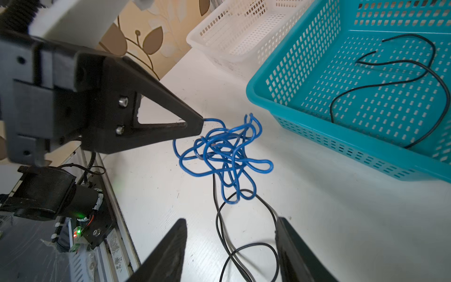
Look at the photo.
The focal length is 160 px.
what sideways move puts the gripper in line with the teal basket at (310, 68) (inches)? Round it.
From here, 7in right.
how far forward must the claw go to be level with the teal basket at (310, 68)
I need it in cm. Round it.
The teal basket at (310, 68) is 30cm ahead.
